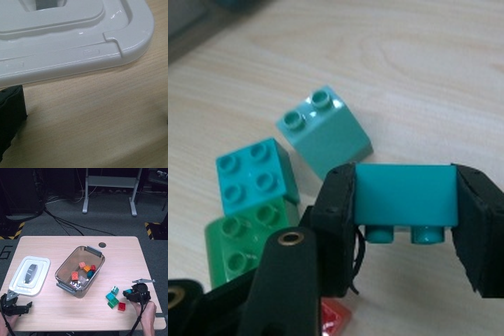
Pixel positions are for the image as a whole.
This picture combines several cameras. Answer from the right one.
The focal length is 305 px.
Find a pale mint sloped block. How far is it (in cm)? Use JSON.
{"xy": [324, 130], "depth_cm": 14.1}
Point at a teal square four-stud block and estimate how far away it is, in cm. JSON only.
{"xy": [255, 174], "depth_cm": 14.6}
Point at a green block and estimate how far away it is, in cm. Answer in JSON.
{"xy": [241, 245], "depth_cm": 13.4}
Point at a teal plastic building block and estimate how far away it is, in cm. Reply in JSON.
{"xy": [403, 194], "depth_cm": 9.0}
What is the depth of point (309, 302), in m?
0.050
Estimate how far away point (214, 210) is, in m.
0.163
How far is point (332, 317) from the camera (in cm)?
13.0
